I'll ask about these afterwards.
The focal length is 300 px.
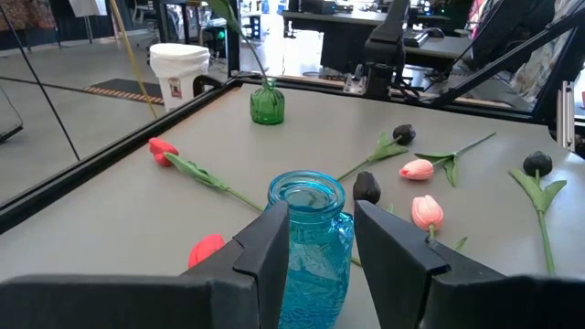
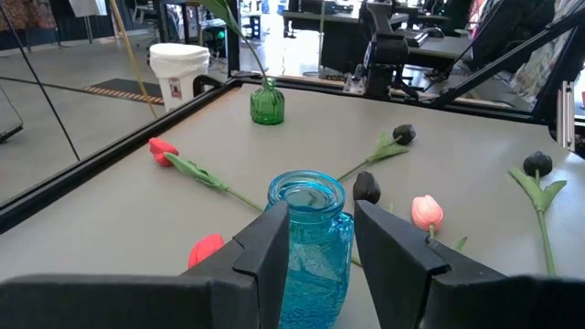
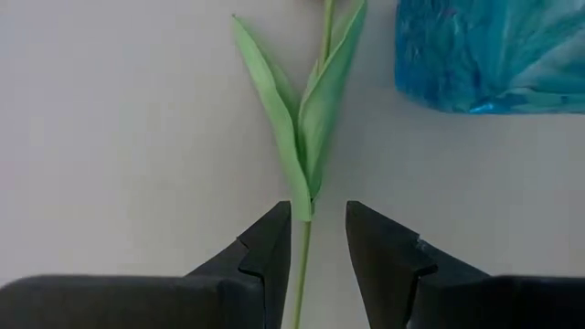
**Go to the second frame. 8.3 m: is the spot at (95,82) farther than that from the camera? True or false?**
False.

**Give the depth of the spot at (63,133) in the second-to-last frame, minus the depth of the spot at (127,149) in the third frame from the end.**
1.874 m.

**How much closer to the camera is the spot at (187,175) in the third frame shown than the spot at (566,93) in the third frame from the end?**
0.460 m.

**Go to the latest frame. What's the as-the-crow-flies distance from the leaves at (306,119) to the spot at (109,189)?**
0.103 m.

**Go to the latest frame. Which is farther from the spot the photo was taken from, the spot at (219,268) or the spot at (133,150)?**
The spot at (133,150).

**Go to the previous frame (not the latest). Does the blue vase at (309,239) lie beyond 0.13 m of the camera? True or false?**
True.

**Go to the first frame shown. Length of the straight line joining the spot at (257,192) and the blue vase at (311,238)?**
0.227 m.

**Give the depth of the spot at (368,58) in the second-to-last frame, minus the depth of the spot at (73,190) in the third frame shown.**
0.545 m.

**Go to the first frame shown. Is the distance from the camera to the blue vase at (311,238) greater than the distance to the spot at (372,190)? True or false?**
False.

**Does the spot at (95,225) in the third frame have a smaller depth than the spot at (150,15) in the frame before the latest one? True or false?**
True.

